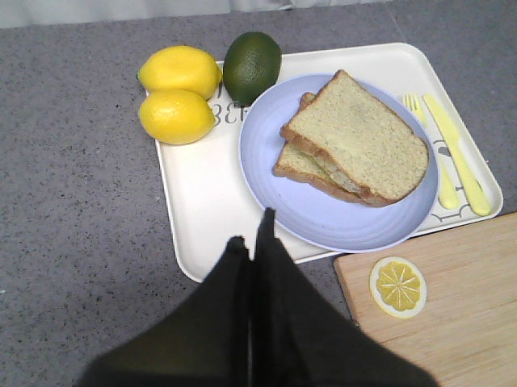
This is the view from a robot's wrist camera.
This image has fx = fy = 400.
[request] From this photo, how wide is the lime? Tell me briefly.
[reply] The lime: about 8 cm.
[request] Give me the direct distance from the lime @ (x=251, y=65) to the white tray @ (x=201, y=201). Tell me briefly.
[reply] Roughly 16 cm.
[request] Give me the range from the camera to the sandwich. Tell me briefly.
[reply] About 40 cm from the camera.
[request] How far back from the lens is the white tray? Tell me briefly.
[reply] Somewhere near 42 cm.
